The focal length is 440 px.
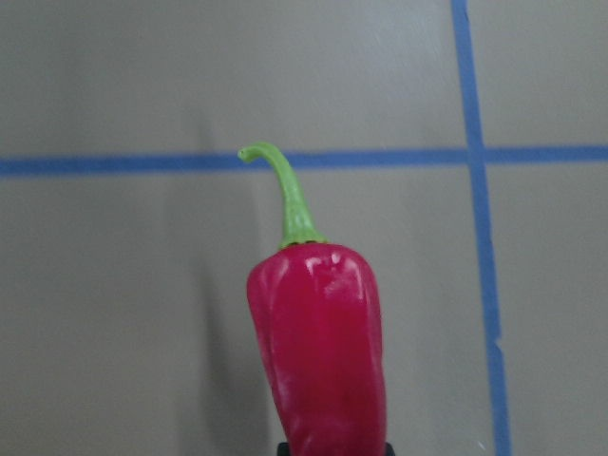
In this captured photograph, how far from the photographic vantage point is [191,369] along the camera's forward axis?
232mm

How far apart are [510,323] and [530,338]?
0.048 feet

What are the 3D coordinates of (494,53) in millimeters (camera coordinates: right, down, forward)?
(111, -103, 256)

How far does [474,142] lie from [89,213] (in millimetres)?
214

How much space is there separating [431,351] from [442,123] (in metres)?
0.13

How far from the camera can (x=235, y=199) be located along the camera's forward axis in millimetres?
236

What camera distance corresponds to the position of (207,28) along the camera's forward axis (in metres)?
0.24

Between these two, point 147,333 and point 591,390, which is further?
point 591,390

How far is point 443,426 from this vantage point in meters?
0.24

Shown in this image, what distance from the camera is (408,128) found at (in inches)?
9.73

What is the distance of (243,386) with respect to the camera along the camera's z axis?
9.25 inches

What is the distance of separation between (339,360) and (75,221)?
0.565ft

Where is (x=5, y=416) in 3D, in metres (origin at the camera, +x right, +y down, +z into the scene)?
(-0.151, 0.094, 0.221)

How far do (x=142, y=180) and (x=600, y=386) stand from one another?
0.28m

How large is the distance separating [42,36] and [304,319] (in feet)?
0.71

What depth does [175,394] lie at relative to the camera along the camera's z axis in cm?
23.0

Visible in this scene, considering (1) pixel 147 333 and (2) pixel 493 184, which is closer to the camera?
(1) pixel 147 333

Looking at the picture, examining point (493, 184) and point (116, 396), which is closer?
point (116, 396)

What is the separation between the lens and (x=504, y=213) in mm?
250

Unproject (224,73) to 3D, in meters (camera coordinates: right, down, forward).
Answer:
(-0.043, -0.085, 0.239)

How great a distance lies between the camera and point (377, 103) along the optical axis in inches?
9.68
